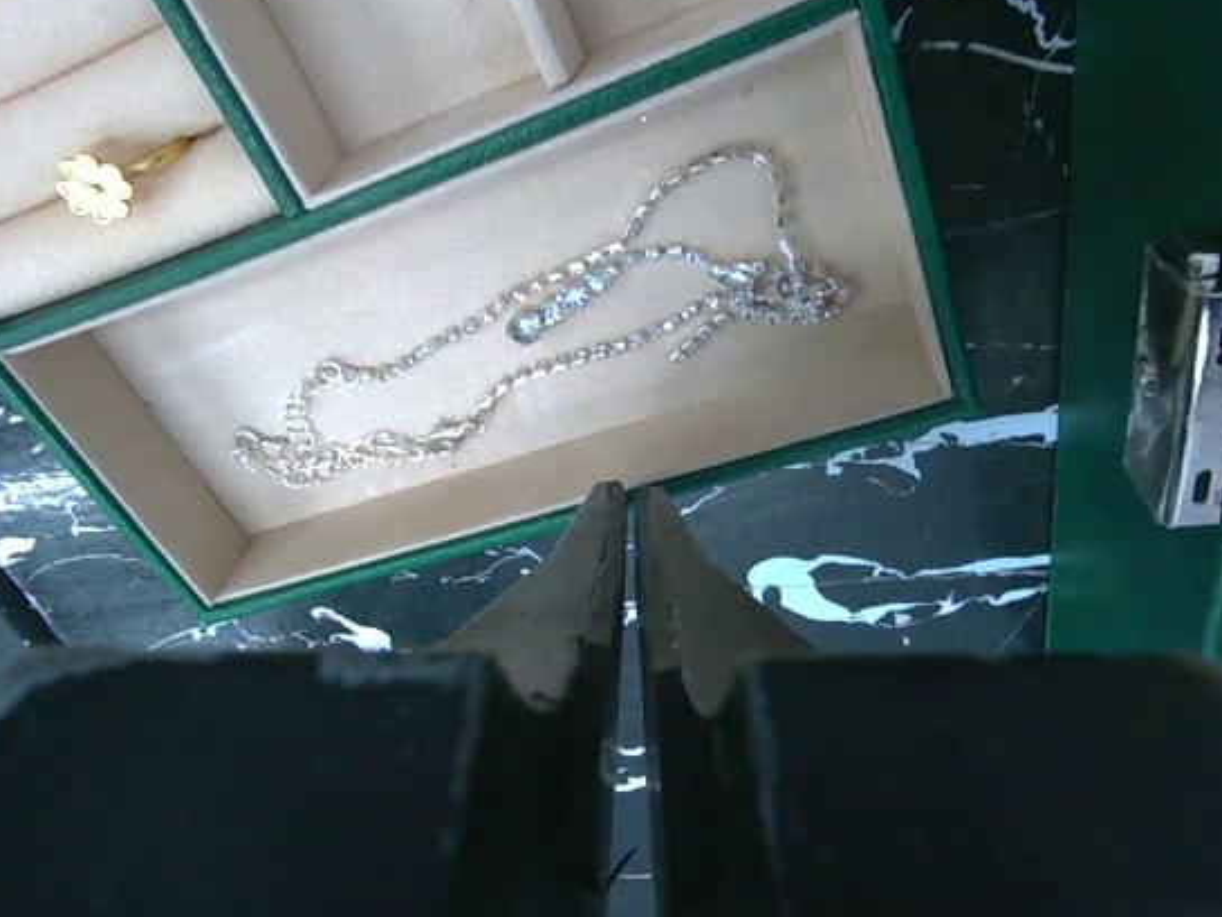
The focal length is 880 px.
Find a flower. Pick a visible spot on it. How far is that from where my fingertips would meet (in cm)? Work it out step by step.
Where the fingertips would meet: pixel (626, 503), depth: about 14.9 cm
Flower: pixel (97, 189), depth: about 12.7 cm
Forward = object depth - fingertip depth = 12.7 - 14.9 = -2.2 cm
Right of the fingertips: about -7.7 cm
Down from the fingertips: about -4.9 cm
Total distance = sqrt(forward^2 + right^2 + down^2) = sqrt((-2.2)^2 + (-7.7)^2 + (-4.9)^2) = 9.4 cm
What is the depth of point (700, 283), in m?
0.152
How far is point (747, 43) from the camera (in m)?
0.114
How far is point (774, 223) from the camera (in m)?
0.146
